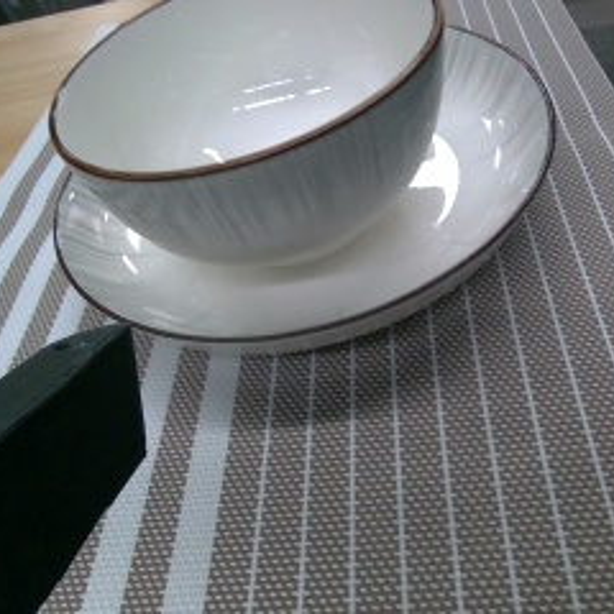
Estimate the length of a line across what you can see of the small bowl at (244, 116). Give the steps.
Actual size: about 10.7 cm
Edge pixels: (52, 133), (431, 133)
Size in pixels = 431 - 52 = 379 px
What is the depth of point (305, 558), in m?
0.141
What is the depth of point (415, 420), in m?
0.159
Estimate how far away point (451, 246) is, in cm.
18.6
